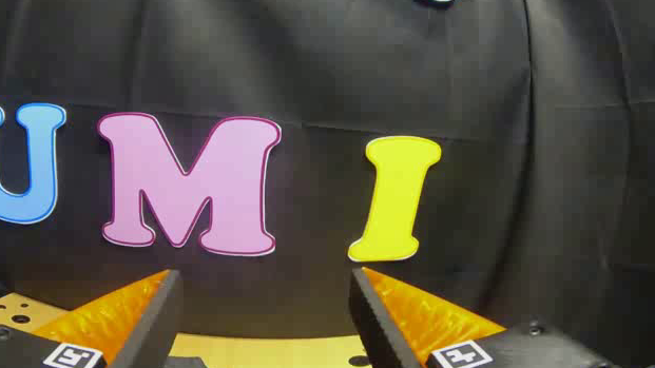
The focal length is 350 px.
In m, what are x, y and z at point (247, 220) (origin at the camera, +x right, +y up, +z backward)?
(-0.149, -0.082, -0.629)

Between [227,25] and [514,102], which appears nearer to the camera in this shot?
[227,25]

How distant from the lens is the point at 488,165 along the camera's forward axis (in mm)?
747

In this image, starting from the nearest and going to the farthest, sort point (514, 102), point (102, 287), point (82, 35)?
point (82, 35), point (102, 287), point (514, 102)

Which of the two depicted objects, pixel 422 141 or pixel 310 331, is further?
pixel 310 331

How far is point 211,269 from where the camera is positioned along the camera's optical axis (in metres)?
0.649

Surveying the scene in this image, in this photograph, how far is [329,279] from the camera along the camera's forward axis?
71.8 cm

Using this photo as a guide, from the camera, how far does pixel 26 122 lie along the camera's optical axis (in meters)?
0.463

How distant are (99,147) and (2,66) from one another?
315mm

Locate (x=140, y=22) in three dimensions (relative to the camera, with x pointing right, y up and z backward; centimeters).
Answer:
(-36.1, 35.5, -51.7)

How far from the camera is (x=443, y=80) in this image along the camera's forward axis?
27.46 inches

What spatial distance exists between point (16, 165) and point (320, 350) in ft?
2.767

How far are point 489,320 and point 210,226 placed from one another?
734 millimetres

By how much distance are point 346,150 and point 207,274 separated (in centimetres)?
40.4

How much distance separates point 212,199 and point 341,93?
1.113 ft

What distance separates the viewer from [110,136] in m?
0.527

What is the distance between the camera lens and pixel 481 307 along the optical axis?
31.02 inches

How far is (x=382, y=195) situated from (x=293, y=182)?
0.599 ft

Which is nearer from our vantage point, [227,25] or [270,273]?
[227,25]

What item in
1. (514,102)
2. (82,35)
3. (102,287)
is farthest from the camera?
(514,102)

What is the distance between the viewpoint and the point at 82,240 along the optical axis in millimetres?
567

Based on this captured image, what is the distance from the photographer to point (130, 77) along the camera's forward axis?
0.532 metres

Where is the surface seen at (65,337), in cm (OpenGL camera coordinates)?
(-7.5, -6.1, -7.1)
